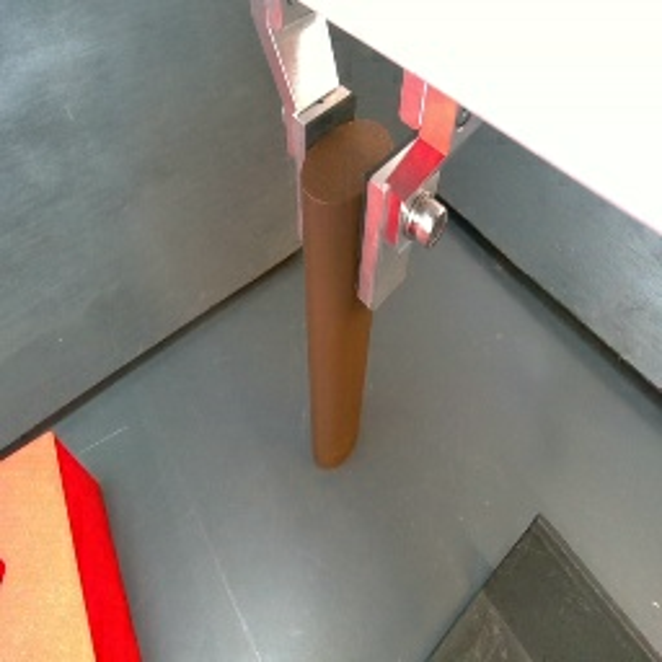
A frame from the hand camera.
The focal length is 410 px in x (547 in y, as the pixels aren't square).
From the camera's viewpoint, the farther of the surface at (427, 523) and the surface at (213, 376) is the surface at (213, 376).
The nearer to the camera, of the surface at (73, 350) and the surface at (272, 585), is the surface at (272, 585).
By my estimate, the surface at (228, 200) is 0.284 m from the camera.
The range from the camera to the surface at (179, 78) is 0.266 m.
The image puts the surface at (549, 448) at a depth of 0.236 m.
